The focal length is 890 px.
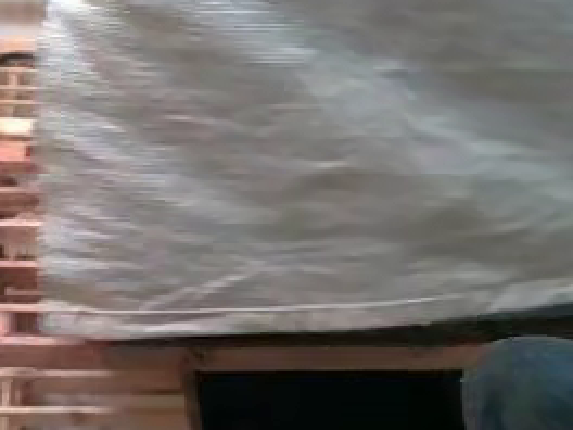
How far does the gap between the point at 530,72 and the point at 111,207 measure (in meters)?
0.18

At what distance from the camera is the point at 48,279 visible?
0.36 m

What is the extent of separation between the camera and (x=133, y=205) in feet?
1.15

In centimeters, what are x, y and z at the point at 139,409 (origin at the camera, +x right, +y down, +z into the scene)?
(-12.2, 16.1, 70.9)

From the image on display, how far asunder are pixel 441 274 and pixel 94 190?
6.36 inches

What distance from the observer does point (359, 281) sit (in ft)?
1.30

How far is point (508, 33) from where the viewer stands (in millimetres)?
363

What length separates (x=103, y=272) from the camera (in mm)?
359

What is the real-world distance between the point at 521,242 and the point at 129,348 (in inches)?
7.21

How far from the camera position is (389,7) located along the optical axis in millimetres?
343

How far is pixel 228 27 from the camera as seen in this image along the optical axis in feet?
1.08

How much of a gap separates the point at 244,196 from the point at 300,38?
0.218ft

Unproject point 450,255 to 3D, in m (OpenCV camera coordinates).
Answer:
(0.070, 0.019, 0.403)

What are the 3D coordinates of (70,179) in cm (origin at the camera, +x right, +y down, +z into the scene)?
(-8.6, -1.4, 34.2)

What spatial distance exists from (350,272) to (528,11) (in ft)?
0.41

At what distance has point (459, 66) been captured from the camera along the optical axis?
36.3 cm

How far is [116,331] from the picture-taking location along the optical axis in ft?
1.22
